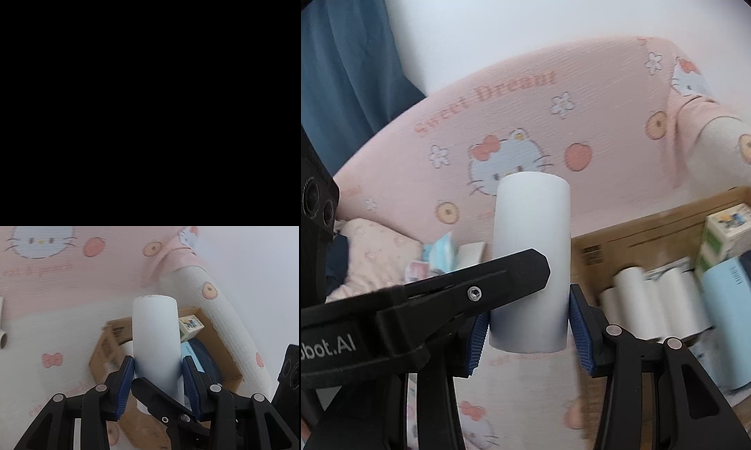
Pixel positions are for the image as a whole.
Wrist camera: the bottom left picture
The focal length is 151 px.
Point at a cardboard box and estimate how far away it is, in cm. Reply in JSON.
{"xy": [222, 354], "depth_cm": 41.2}
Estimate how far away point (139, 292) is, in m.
0.543
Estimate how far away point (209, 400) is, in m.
0.073
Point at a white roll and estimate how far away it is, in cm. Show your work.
Location: (155, 335)
Edge pixels: (133, 351), (181, 349)
Apparent span = sqrt((181 - 133)^2 + (351 - 349)^2) = 48 px
True span ≈ 4.0 cm
Distance = focal length * true span / apparent span = 151 * 4.0 / 48 = 12.6 cm
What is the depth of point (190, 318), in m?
0.419
